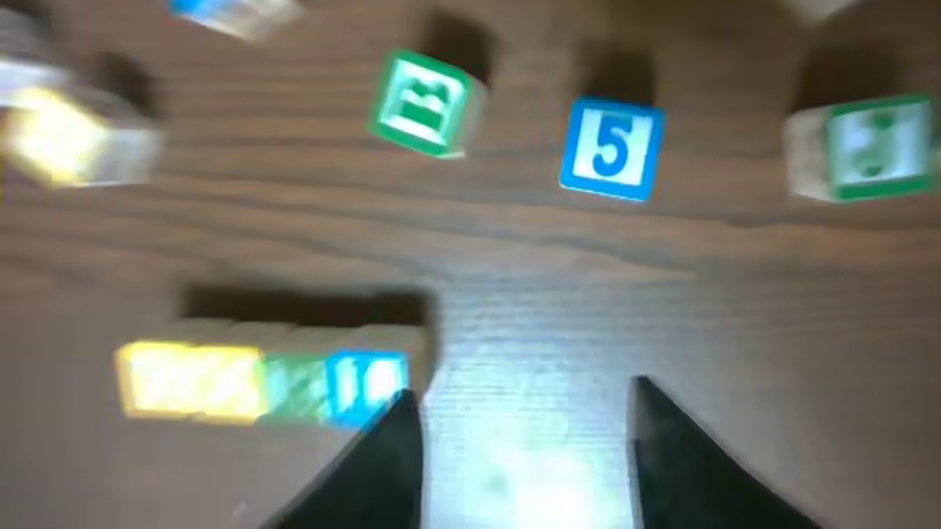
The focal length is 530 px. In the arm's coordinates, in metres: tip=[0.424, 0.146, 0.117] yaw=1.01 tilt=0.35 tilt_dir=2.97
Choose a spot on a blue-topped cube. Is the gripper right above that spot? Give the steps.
Blue-topped cube: pixel (615, 134)
Going straight down, the gripper lands at: (553, 289)
Error right in the picture ~ 0.022 m
Error up in the picture ~ 0.060 m
Picture right, in the arm's axes = (cos(yaw), sin(yaw)) = (cos(1.01), sin(1.01)) = (0.532, 0.847)
Picture up, in the arm's axes = (-sin(yaw), cos(yaw)) = (-0.847, 0.532)
Move = error right * picture right + error up * picture up = 0.022 * (0.532, 0.847) + 0.060 * (-0.847, 0.532) = (-0.039, 0.051) m
New position = tip + move = (0.424, 0.146) + (-0.039, 0.051) = (0.385, 0.197) m
Distance to move = sqrt((-0.039)**2 + 0.051**2) = 0.064 m
Lined up (within 0.02 m)? 0.064 >= 0.02, so no
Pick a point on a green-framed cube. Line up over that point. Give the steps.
Green-framed cube: pixel (431, 94)
Going straight down, the gripper lands at: (553, 289)
Error right in the picture ~ -0.040 m
Error up in the picture ~ 0.073 m
Picture right, in the arm's axes = (cos(yaw), sin(yaw)) = (cos(1.01), sin(1.01)) = (0.532, 0.847)
Picture up, in the arm's axes = (-sin(yaw), cos(yaw)) = (-0.847, 0.532)
Move = error right * picture right + error up * picture up = -0.040 * (0.532, 0.847) + 0.073 * (-0.847, 0.532) = (-0.083, 0.005) m
New position = tip + move = (0.424, 0.146) + (-0.083, 0.005) = (0.341, 0.151) m
Distance to move = sqrt((-0.083)**2 + 0.005**2) = 0.083 m
Lined up before moving (within 0.02 m)? 0.083 >= 0.02, so no
